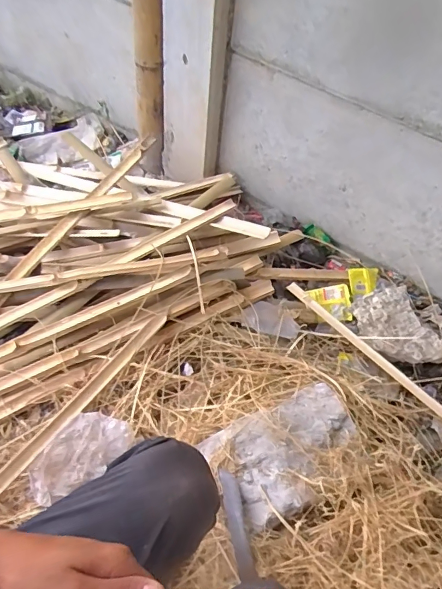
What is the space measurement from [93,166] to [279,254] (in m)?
0.625

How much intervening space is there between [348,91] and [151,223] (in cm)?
57.1

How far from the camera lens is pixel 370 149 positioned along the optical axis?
105.1 cm

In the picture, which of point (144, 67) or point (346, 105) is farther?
point (144, 67)

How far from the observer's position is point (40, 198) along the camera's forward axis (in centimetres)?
120.1

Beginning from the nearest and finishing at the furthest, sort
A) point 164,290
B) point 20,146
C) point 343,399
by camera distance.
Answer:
point 343,399 < point 164,290 < point 20,146

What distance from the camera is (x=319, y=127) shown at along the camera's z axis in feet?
3.659

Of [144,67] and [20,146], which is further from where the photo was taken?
[20,146]

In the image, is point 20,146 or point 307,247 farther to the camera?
point 20,146

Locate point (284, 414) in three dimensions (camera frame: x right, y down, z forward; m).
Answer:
(0.129, 0.243, 0.867)

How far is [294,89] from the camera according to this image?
109.3 centimetres

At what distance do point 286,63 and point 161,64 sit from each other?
0.344 metres

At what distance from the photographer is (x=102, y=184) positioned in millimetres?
1129

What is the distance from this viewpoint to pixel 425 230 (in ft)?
3.567

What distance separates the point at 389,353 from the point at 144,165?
955 millimetres

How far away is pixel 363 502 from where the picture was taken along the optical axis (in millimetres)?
747

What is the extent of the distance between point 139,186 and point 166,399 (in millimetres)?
685

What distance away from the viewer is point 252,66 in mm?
1104

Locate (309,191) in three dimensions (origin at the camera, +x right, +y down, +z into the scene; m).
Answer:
(0.250, -0.290, 1.226)

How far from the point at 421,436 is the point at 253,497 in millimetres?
430

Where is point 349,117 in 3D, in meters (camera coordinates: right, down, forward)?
(0.311, -0.429, 1.054)

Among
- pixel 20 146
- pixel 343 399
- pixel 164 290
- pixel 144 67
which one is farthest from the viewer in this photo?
pixel 20 146

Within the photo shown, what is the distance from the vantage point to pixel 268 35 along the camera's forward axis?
1.037 metres
